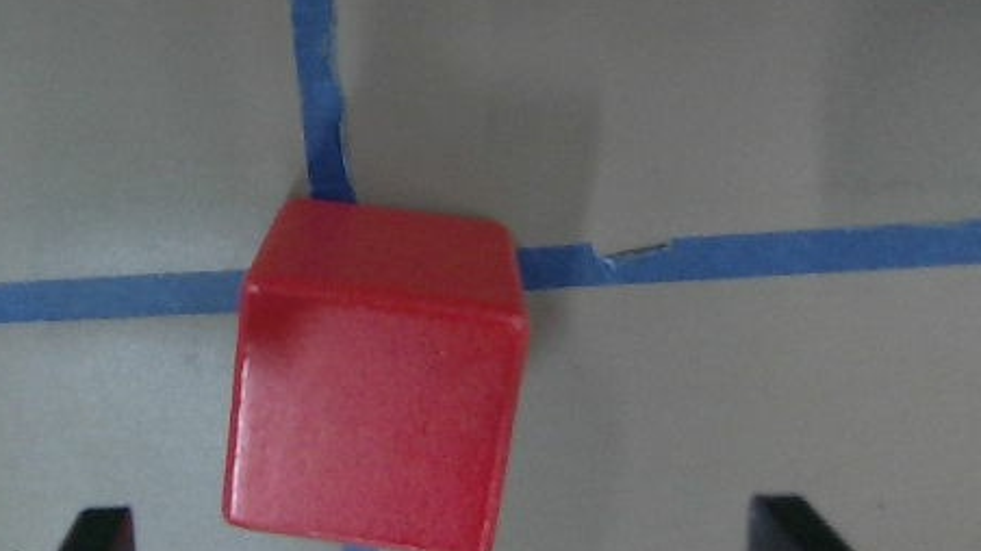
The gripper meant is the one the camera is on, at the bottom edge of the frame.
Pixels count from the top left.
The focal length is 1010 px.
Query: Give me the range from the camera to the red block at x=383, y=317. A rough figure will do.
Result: Roughly 17 centimetres
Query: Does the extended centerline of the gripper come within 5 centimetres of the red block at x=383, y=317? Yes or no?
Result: Yes
